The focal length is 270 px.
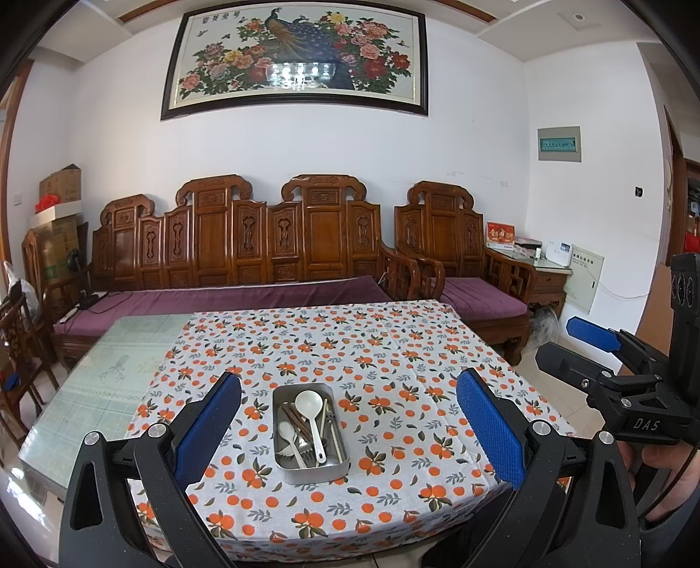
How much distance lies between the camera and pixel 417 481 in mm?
376

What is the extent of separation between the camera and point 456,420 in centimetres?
50.5

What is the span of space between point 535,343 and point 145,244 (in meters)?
2.860

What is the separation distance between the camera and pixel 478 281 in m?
1.713

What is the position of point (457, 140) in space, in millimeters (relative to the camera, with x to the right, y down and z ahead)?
(786, -1144, 1613)

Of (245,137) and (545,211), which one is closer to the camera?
(245,137)

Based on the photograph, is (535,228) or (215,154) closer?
(215,154)

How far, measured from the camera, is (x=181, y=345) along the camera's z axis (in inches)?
28.40

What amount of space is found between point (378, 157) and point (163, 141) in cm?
147.4

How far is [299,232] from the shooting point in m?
1.590

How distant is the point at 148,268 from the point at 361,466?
1.762m

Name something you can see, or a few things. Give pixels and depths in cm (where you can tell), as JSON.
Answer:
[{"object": "large white spoon", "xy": [309, 404], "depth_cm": 51.6}, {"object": "smaller white spoon", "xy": [287, 433], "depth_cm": 45.8}, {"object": "armchair", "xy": [460, 262], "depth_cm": 179.6}, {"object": "glass-topped table", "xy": [96, 380]}, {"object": "rectangular metal tin", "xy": [282, 463]}, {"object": "carved wooden sofa", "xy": [263, 244], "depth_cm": 155.8}]

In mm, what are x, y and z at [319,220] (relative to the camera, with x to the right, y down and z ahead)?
(-186, -474, 1605)

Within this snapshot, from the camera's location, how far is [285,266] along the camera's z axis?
1.600m

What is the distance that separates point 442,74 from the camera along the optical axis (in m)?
1.389

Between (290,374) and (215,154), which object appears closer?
(290,374)

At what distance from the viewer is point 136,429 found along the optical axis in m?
0.395

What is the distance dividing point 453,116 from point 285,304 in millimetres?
1751
